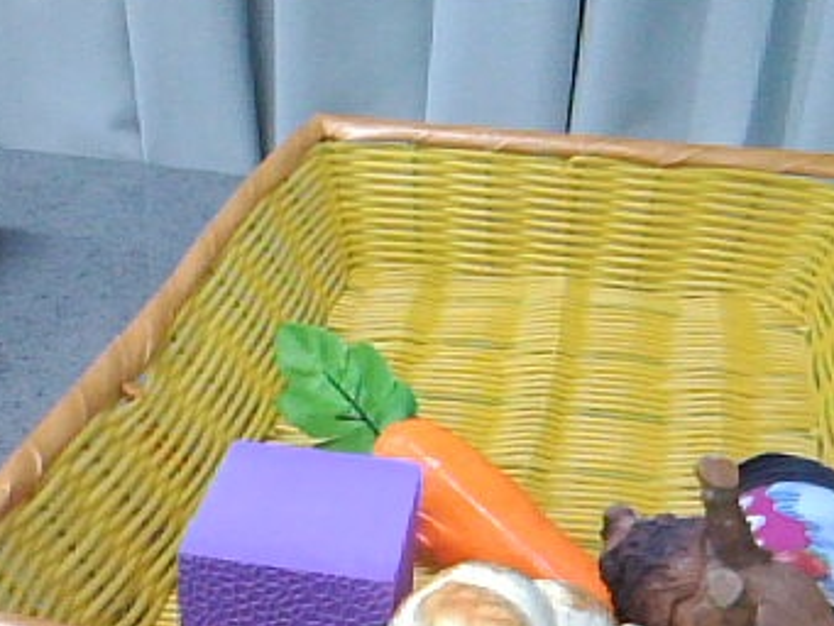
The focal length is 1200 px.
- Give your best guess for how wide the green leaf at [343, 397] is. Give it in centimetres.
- Approximately 5.4 centimetres.
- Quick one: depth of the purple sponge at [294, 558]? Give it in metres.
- Approximately 0.320 metres.
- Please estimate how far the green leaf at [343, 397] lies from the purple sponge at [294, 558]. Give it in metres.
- Approximately 0.126 metres.
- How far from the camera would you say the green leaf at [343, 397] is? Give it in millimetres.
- Approximately 436 millimetres.
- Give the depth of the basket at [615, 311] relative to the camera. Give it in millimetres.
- Approximately 587 millimetres.
